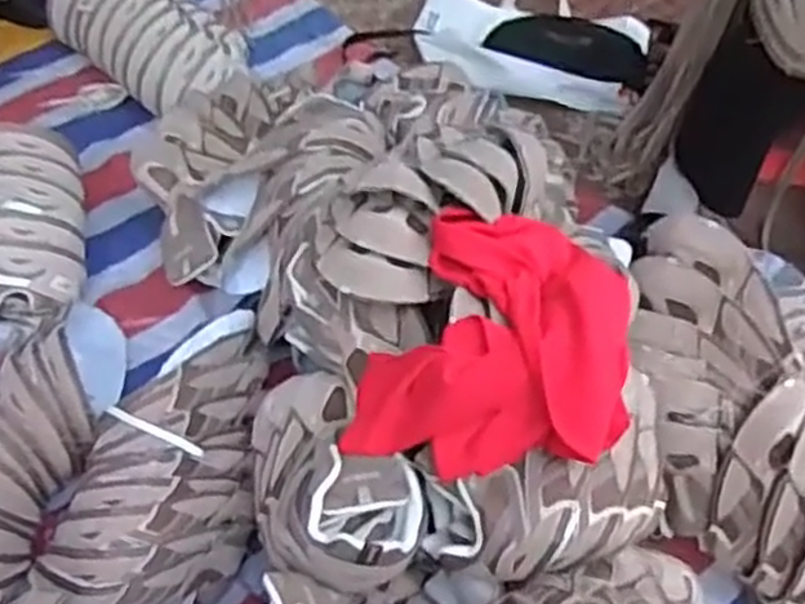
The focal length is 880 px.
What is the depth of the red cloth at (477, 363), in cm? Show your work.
Endpoints: (363, 366), (630, 366)
Actual size ≈ 23.9 cm
Apparent size = 630 - 363 = 267 px
Distance = focal length × actual size / apparent size = 880 × 23.9 / 267 = 78.8 cm
